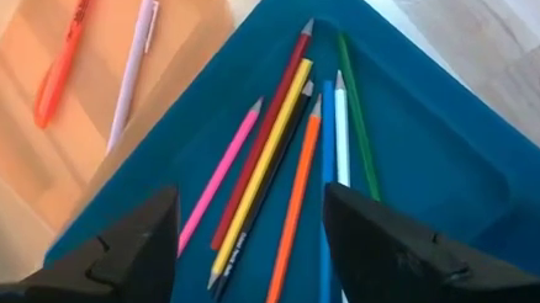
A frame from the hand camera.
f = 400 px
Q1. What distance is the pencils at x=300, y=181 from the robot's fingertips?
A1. roughly 6 inches

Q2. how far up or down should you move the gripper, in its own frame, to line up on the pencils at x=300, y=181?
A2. 3 inches down

